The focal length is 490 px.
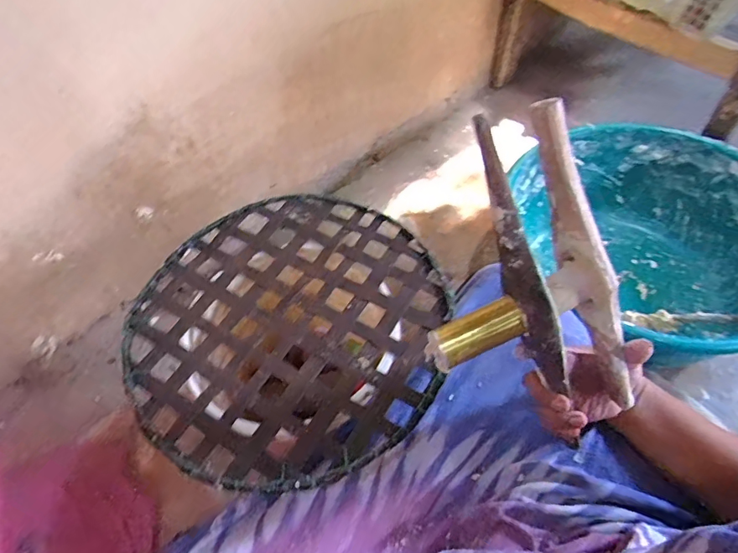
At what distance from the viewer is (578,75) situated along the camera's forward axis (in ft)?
4.169

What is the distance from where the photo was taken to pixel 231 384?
0.503 meters

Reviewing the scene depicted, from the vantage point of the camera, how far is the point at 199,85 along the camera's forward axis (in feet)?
2.223

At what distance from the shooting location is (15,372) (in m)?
0.714

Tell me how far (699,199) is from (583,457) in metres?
0.592

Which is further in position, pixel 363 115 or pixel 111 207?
pixel 363 115

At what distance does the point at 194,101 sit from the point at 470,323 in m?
0.518

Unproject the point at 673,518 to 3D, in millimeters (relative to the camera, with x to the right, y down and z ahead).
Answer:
(275, 218, 441)

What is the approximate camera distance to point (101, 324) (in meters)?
0.768

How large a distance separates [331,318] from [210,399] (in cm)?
14.9

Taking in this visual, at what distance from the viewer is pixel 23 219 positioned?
612mm

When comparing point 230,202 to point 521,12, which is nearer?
point 230,202

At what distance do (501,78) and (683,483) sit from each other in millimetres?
936

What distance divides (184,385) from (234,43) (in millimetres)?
471

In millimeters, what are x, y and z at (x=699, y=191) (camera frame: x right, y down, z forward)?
(569, -146, 841)

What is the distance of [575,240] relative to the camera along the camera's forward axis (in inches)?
15.23

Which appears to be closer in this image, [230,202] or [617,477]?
[617,477]

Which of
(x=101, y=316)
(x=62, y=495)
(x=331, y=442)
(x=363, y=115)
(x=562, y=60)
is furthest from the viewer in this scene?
(x=562, y=60)

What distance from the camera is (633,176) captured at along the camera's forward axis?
2.928 feet

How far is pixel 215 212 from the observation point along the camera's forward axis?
791mm

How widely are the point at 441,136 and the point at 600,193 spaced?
1.207 feet

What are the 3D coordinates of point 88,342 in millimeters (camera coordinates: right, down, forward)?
(-440, 103, 767)

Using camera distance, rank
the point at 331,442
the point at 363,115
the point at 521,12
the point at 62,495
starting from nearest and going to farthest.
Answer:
1. the point at 331,442
2. the point at 62,495
3. the point at 363,115
4. the point at 521,12
